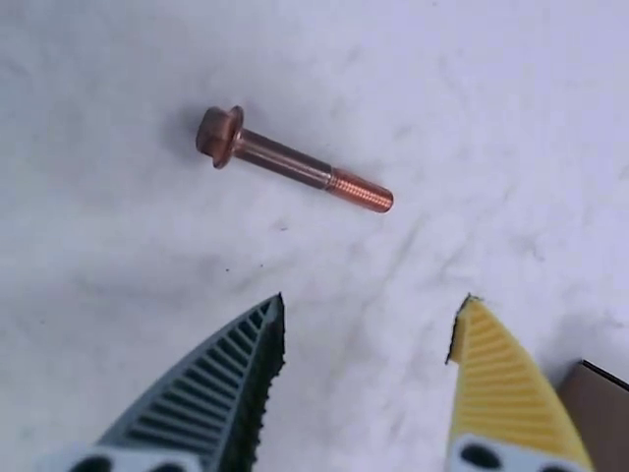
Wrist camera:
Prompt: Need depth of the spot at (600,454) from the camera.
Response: 21.4 cm

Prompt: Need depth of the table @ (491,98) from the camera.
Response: 20.2 cm

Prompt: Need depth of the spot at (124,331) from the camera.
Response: 16.0 cm

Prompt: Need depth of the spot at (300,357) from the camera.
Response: 18.9 cm

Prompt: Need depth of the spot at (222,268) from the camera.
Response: 16.9 cm

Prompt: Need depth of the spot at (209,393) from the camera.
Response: 9.1 cm

